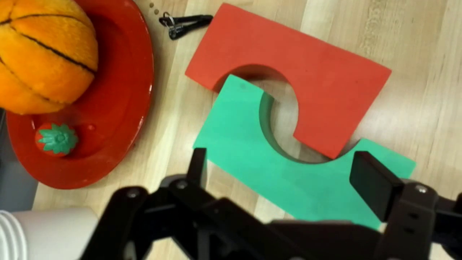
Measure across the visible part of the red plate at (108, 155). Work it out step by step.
Physical size ≈ 24.4 cm
Opposite edges: (37, 179), (141, 14)
Size in the image = √((141 − 37)² + (179 − 14)²) = 195 px
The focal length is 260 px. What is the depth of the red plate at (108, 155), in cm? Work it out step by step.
Depth = focal length × physical size ÷ size in the image = 260 × 24.4 ÷ 195 = 32.5 cm
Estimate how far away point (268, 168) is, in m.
0.205
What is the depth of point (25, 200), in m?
0.402
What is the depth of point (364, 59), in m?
0.189
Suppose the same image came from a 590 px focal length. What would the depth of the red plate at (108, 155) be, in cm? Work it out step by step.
Depth = focal length × physical size ÷ size in the image = 590 × 24.4 ÷ 195 = 73.8 cm
